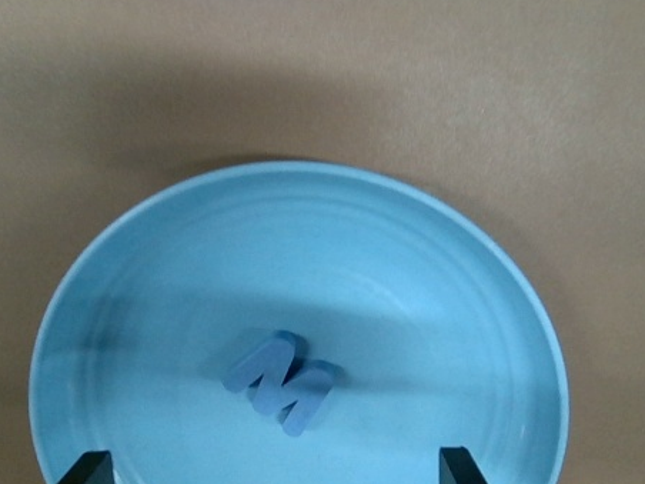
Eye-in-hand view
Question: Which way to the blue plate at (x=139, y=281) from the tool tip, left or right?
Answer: left

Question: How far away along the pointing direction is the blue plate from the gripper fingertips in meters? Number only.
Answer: 0.048

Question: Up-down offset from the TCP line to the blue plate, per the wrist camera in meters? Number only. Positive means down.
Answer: -0.044

